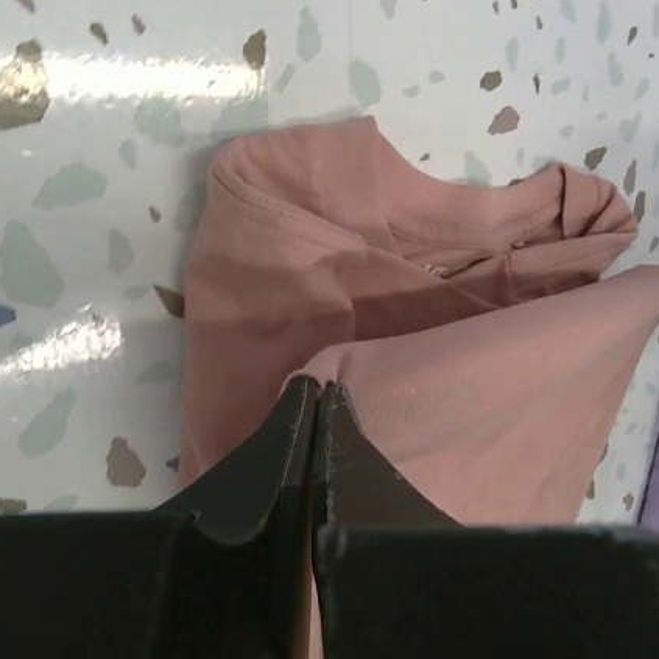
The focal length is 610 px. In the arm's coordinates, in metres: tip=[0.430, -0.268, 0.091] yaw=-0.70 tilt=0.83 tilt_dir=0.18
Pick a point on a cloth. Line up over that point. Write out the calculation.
Cloth: at (455, 301)
Spot straight below the gripper: (209, 323)
Gap right in the picture ≈ 0.107 m
Gap up in the picture ≈ -0.006 m (measured parallel to the ground, though from here the point appears above the landing spot)
Picture right, in the arm's axes = (cos(yaw), sin(yaw)) = (cos(-0.70), sin(-0.70)) = (0.765, -0.644)
Picture up, in the arm's axes = (-sin(yaw), cos(yaw)) = (0.644, 0.765)
Move = gap right × picture right + gap up × picture up = 0.107 × (0.765, -0.644) + (-0.006) × (0.644, 0.765) = (0.078, -0.073) m
Goal = tip + move = (0.430, -0.268) + (0.078, -0.073) = (0.508, -0.341) m
Length of the move = √(0.078² + (-0.073)²) = 0.107 m
Already lined up (within 0.02 m)? 0.107 ≥ 0.02, so no
